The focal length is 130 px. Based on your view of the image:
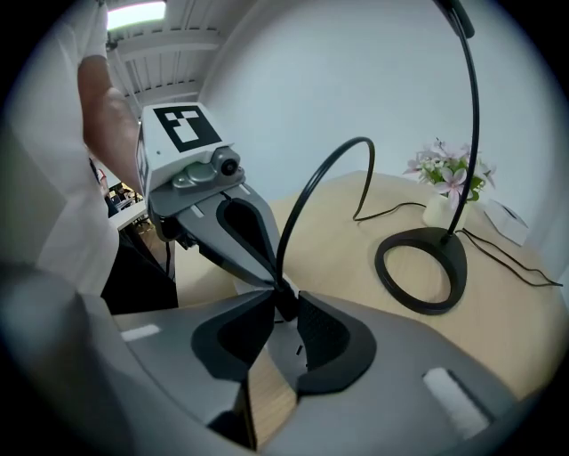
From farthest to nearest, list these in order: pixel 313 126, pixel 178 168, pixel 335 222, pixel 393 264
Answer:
pixel 313 126, pixel 335 222, pixel 393 264, pixel 178 168

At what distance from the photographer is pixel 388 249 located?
0.18m

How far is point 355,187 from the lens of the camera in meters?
0.45

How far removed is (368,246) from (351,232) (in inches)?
1.71

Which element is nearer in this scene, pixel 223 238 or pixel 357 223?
pixel 223 238

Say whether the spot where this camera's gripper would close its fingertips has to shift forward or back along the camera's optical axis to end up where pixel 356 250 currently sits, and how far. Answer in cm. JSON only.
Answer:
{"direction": "forward", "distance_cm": 9.2}

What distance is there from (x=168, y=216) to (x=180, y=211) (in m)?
0.01

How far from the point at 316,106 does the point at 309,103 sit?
0.05 metres

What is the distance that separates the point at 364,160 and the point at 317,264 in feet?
2.47

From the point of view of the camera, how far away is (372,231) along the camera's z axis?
0.23 m

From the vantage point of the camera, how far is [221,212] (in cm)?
12.3

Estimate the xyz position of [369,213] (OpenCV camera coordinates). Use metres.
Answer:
(0.197, -0.031, 0.290)

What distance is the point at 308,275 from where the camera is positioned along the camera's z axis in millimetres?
175

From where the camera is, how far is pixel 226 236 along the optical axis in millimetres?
111

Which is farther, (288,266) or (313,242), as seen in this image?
(313,242)

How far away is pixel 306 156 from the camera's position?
834mm

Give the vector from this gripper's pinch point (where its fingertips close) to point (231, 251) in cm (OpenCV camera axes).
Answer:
(-3.9, -3.2, 0.1)

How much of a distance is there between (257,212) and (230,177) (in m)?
0.05

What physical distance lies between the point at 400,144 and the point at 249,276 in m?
0.82

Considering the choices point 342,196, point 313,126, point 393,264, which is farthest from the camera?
point 313,126

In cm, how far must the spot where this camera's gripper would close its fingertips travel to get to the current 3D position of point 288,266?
8.7

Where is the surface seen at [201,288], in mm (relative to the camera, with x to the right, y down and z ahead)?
(-134, 97, 181)

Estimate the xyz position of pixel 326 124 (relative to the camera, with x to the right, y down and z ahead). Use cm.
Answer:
(25.1, -63.5, 70.2)

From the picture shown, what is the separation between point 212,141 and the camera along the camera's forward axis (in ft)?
0.36

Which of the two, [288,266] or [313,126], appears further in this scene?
[313,126]

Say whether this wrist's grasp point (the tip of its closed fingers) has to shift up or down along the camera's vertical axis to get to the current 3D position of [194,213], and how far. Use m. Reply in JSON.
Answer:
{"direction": "up", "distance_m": 0.065}

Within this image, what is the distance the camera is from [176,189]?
0.10 meters
